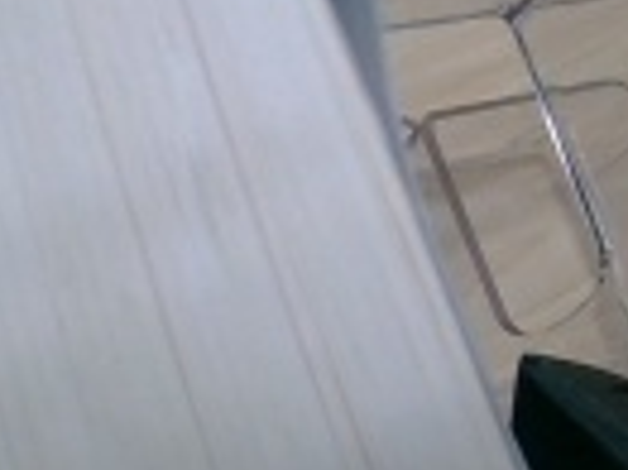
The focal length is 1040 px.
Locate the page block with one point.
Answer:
(198, 419)

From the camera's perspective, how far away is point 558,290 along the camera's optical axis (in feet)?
1.255

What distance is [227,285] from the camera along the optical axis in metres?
0.094

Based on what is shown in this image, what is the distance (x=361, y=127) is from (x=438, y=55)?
12.22 inches

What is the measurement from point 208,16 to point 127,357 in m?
0.036

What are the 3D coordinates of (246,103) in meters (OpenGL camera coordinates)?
(-0.007, 0.012, -0.102)

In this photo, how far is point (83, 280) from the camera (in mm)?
91

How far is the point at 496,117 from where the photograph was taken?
405mm

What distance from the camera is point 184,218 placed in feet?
0.314

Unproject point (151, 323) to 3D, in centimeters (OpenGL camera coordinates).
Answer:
(-1.4, -0.8, -9.1)

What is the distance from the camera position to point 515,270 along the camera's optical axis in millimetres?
379

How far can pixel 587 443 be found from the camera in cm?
9.2

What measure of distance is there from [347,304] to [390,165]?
0.050ft

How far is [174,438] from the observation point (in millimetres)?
78
